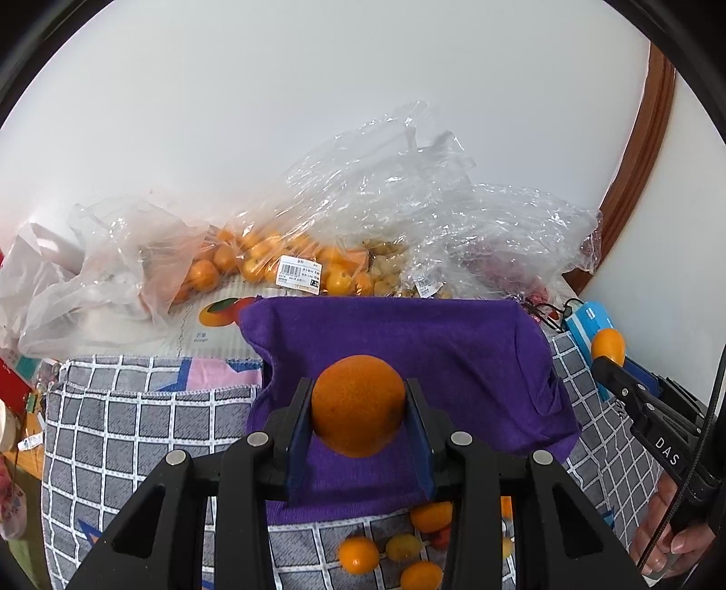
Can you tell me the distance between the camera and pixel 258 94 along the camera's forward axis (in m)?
0.234

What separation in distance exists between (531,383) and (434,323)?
14.7cm

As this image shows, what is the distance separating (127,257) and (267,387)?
0.157 metres

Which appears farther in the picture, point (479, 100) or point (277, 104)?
point (479, 100)

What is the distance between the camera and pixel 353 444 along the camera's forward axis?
0.093 m

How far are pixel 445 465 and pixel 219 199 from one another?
0.392m

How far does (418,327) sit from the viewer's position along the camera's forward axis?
0.323 m

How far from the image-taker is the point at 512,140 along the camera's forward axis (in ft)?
1.042

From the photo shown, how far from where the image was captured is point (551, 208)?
21.6 centimetres

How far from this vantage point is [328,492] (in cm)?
19.5

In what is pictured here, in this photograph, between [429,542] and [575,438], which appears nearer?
[429,542]

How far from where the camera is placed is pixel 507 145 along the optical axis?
1.070ft

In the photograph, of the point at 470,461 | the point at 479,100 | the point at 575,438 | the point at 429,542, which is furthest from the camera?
the point at 479,100

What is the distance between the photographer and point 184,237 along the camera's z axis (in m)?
0.245

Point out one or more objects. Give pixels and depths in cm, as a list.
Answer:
- round orange [358, 404]: 9.2 cm
- purple cloth [408, 345]: 30.9 cm

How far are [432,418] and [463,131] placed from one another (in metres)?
0.386

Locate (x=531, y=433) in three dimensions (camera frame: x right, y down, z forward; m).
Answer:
(0.196, 0.133, 0.252)

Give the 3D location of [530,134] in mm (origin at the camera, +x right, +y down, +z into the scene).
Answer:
(271, -286, 308)
